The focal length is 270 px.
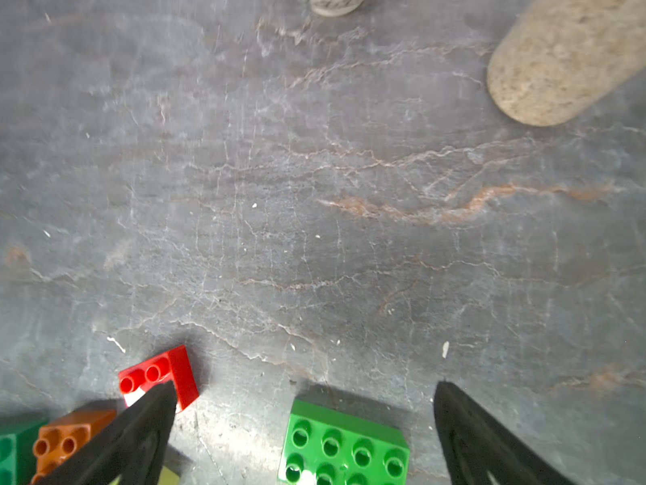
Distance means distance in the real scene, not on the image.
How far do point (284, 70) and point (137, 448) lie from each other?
208 mm

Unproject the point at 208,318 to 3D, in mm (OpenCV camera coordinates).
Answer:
(-74, 45, 170)

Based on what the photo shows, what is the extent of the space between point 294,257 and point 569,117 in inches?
7.25

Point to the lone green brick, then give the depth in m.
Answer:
(343, 441), 0.143 m

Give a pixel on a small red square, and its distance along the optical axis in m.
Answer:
(154, 371), 0.148 m

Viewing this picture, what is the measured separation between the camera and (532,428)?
159mm

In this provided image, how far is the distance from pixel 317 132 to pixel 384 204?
6.4cm

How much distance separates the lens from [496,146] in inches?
7.11

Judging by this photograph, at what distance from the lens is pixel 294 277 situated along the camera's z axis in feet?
0.565

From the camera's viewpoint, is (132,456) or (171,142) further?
(171,142)

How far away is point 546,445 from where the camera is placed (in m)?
0.157

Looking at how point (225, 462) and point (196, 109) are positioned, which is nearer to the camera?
point (225, 462)

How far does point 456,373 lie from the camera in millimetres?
163

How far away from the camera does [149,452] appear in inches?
3.13

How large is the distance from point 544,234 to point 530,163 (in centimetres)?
4.2

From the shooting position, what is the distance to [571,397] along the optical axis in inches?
6.31

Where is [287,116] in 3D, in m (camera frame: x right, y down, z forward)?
(-0.026, -0.082, 0.187)

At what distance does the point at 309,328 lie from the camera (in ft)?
0.552
